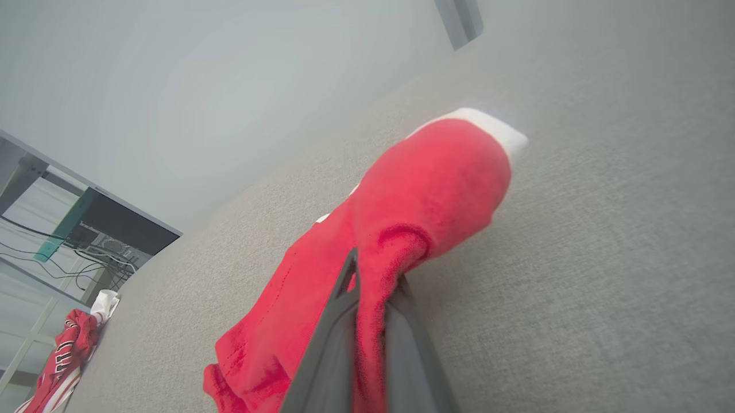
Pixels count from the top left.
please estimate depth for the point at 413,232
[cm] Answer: 7.5 cm
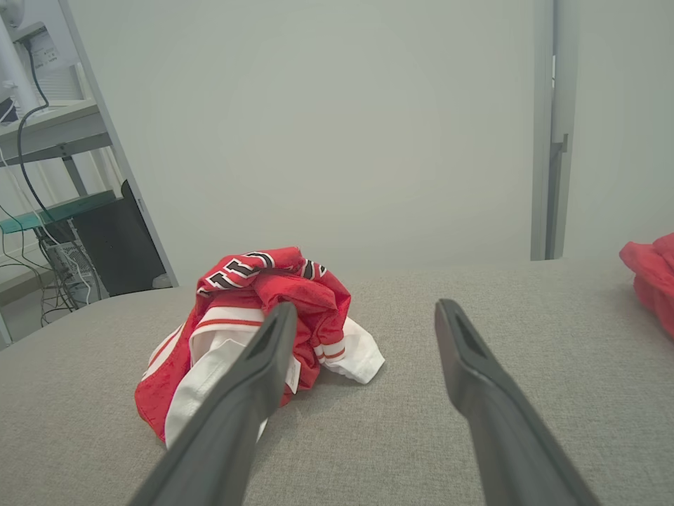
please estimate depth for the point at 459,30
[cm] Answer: 64.4 cm
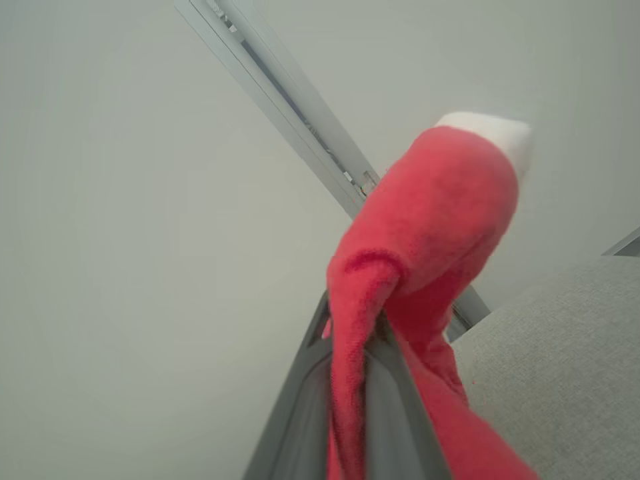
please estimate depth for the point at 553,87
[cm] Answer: 48.0 cm
